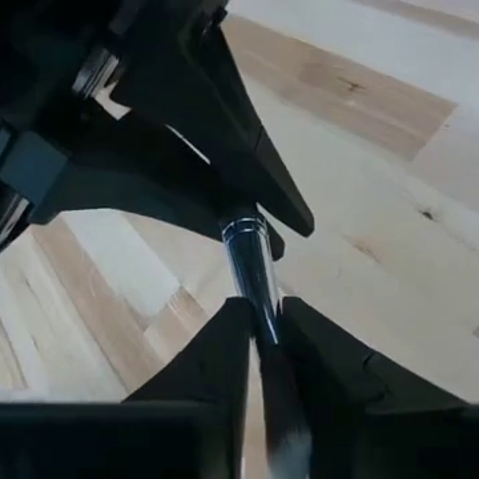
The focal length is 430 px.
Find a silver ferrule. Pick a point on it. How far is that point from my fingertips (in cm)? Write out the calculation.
Where the fingertips would meet: pixel (267, 319), depth: about 11.0 cm
Silver ferrule: pixel (244, 233), depth: about 12.2 cm
Ahead = object depth - fingertip depth = 12.2 - 11.0 = 1.2 cm
Right of the fingertips: about -0.5 cm
Down from the fingertips: about -2.2 cm
Distance = sqrt(ahead^2 + right^2 + down^2) = sqrt(1.2^2 + (-0.5)^2 + (-2.2)^2) = 2.6 cm
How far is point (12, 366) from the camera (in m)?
0.364
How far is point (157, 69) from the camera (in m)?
0.121
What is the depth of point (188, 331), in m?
0.273
